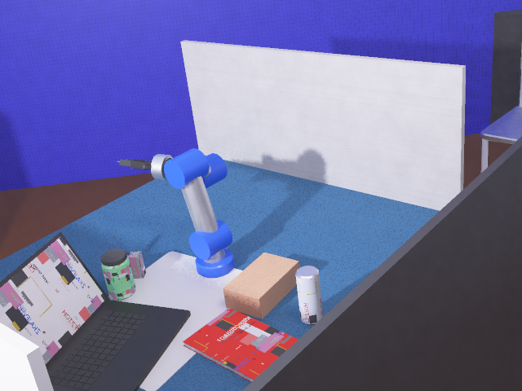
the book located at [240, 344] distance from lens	150 centimetres
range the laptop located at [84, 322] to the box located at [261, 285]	44 centimetres
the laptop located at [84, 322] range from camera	163 centimetres
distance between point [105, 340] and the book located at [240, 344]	32 centimetres
